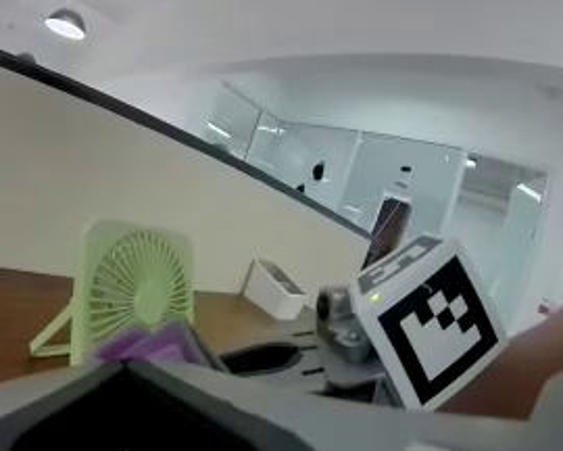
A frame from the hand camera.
Taking depth into account, the spot at pixel (157,353) and the fan at (138,293) are 6 centimetres apart.
Measured from the camera, the closer of the spot at pixel (201,36) and the fan at (138,293) is the fan at (138,293).
From the camera's viewpoint, the closer of the spot at pixel (384,99) and the spot at pixel (86,105) is the spot at pixel (86,105).
From the viewpoint of this photo, the spot at pixel (65,287) is 36 centimetres away.
The camera's distance to the spot at pixel (94,13) comes out to 392 centimetres.
